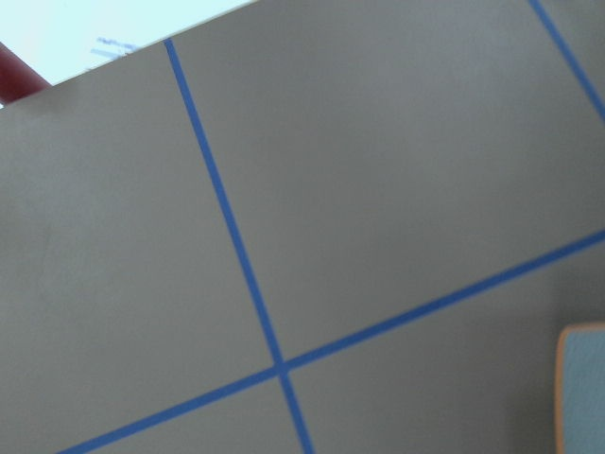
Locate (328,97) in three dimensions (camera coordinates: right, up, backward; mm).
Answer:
(28, 141, -474)

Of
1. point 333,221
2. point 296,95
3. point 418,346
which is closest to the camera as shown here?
point 418,346

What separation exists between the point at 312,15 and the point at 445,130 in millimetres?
200

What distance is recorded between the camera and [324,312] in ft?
1.41

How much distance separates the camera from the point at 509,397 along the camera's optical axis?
1.302ft

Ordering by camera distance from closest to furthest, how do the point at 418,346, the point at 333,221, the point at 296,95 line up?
the point at 418,346 → the point at 333,221 → the point at 296,95

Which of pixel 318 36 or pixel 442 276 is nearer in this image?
pixel 442 276

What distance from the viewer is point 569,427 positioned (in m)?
0.34

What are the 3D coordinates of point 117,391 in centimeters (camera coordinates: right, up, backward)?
(-18.3, -16.0, -43.3)

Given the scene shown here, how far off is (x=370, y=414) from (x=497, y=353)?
0.13 meters

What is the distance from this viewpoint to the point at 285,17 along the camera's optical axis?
498mm

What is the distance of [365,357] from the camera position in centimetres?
41.7

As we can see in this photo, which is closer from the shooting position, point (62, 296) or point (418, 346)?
point (418, 346)

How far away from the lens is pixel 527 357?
1.320 feet

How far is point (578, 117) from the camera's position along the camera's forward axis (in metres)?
0.44

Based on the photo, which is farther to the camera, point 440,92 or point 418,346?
point 440,92

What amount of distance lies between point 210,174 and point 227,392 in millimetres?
223

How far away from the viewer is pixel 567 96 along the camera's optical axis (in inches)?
17.61

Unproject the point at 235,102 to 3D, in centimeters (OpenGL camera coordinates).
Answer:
(-7.3, 13.9, -48.3)

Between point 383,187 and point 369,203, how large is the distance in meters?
0.02

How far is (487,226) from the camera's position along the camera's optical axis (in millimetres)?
430

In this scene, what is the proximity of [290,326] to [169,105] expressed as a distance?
27.8 centimetres

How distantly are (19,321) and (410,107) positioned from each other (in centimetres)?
46.8
